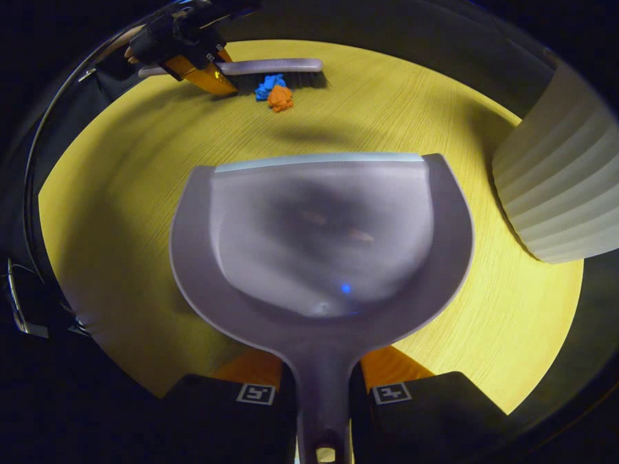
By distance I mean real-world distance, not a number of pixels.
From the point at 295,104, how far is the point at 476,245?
261mm

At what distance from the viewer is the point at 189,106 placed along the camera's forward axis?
0.233 meters

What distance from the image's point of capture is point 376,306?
128 millimetres

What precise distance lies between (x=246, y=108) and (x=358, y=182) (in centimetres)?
18.7

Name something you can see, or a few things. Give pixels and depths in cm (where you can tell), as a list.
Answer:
- blue trash (269, 85): 20.9 cm
- bin (574, 188)
- dustpan (323, 237): 14.8 cm

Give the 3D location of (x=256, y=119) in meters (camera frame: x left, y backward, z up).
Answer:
(0.061, -0.213, 0.143)

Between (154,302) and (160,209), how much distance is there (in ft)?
0.327

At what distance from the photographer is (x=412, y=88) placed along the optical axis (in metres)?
0.241

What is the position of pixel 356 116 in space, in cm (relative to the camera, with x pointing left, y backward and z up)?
(-5.1, -21.2, 14.9)

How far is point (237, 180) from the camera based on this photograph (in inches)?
6.33

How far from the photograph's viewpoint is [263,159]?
0.160 meters

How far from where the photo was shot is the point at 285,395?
2.52 inches

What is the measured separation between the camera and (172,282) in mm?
156

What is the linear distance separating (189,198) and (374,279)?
14.7cm

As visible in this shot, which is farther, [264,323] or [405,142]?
[405,142]

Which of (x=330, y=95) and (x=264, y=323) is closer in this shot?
(x=264, y=323)

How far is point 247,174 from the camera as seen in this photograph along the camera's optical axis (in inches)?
6.30
